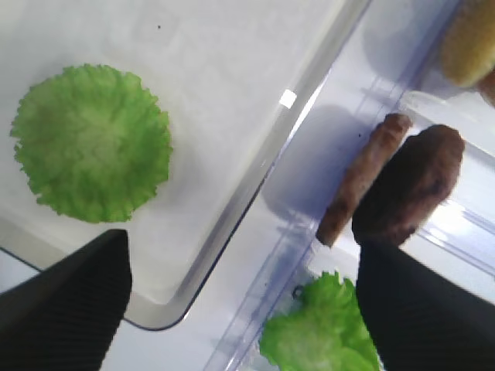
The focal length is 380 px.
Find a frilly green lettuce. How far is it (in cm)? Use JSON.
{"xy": [93, 150], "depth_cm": 27.5}
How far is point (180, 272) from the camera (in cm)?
30.2
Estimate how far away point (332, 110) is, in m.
0.283
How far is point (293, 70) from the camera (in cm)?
28.0
